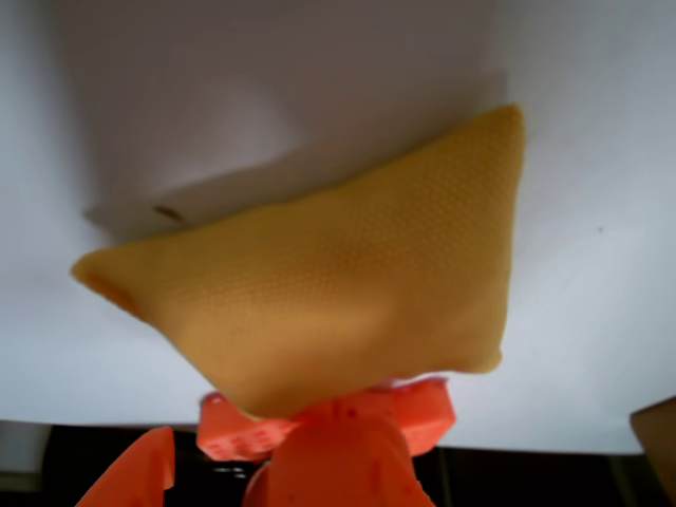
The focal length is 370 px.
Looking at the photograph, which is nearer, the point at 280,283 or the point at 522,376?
the point at 280,283

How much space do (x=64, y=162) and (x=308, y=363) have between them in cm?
5.4

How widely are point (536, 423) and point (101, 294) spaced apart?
0.782ft

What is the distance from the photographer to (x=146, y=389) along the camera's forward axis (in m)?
0.121

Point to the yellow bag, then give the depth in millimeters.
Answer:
[338, 290], 57 millimeters

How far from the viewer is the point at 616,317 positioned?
12.1 centimetres

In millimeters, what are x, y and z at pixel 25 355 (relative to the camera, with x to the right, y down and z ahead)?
(-83, 26, 98)

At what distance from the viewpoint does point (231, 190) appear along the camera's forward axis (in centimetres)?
6.3

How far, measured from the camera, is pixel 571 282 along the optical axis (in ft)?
0.332

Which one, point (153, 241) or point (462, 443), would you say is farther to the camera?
point (462, 443)

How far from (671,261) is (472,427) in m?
0.145

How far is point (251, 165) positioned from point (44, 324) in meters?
0.070

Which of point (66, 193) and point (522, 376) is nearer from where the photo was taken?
point (66, 193)

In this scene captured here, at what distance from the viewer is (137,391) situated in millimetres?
122

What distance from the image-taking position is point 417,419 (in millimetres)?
137

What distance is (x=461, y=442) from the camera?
232 millimetres

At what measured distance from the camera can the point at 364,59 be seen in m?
0.050

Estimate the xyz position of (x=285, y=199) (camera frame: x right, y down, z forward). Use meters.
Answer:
(-0.009, -0.011, 0.066)
